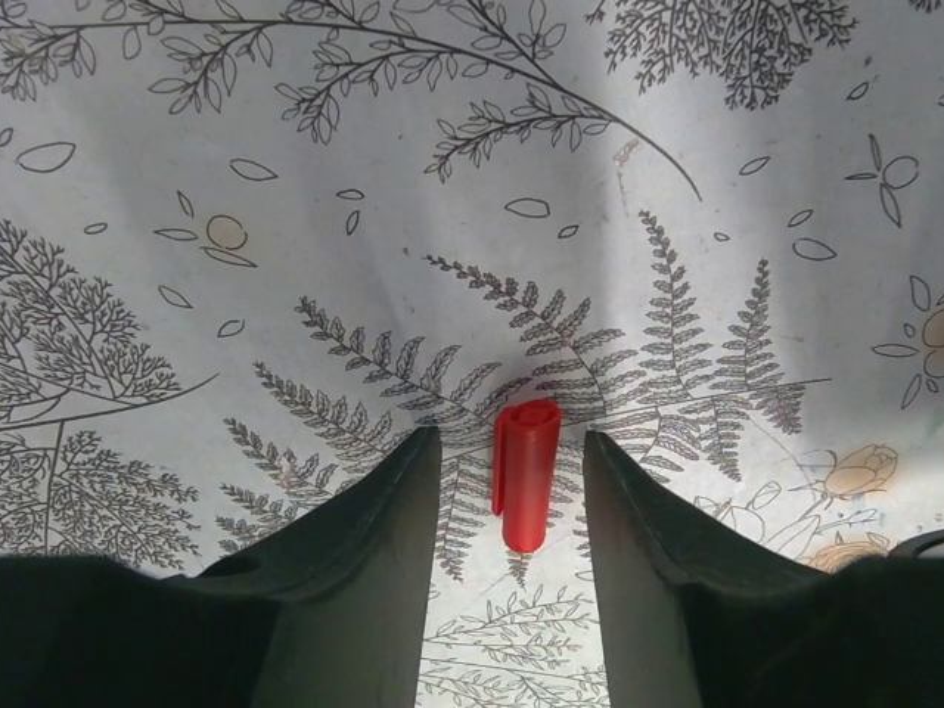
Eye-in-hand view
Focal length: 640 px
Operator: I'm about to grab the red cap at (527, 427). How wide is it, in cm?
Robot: 1.4 centimetres
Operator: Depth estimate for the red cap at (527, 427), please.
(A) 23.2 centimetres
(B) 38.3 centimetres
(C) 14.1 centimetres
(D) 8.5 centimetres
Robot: C
